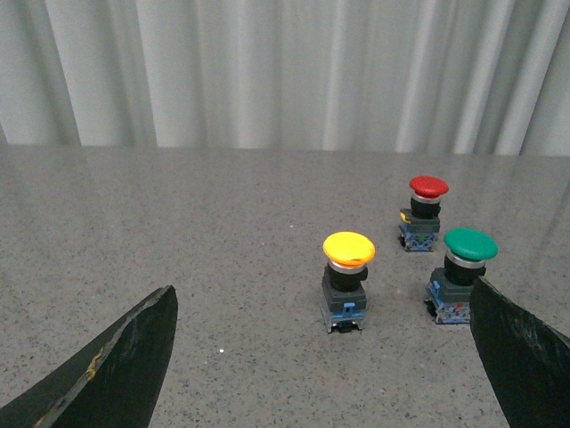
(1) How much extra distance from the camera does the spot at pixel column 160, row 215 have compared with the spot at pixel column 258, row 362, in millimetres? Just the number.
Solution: 190
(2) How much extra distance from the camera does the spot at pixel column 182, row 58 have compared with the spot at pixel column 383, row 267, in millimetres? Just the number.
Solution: 252
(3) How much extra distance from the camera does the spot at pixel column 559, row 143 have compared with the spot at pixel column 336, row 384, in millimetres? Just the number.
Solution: 415
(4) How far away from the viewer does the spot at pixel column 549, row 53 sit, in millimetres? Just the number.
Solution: 579
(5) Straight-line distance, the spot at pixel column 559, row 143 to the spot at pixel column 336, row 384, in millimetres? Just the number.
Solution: 682
